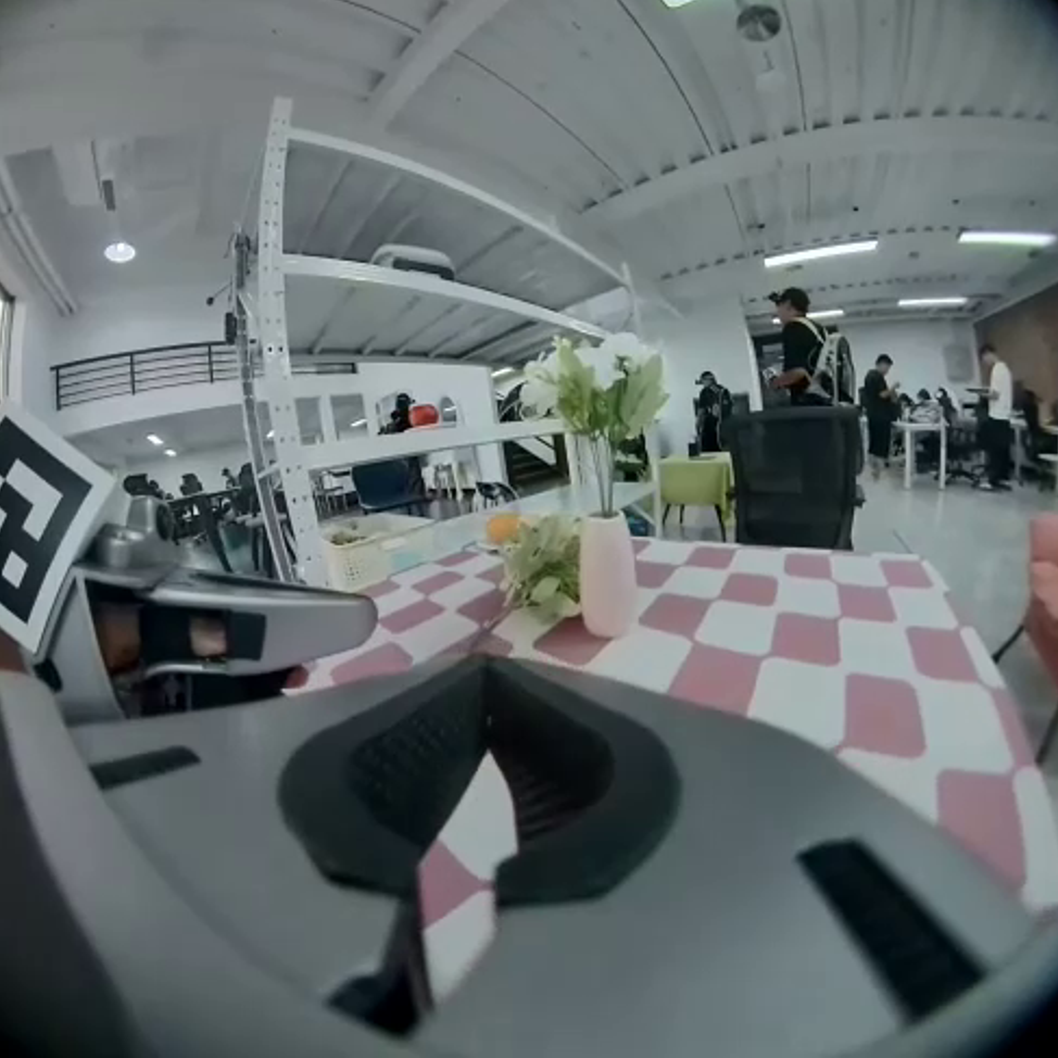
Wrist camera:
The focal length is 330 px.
width of the vase at pixel [609, 576] in scene - 5.4 cm.
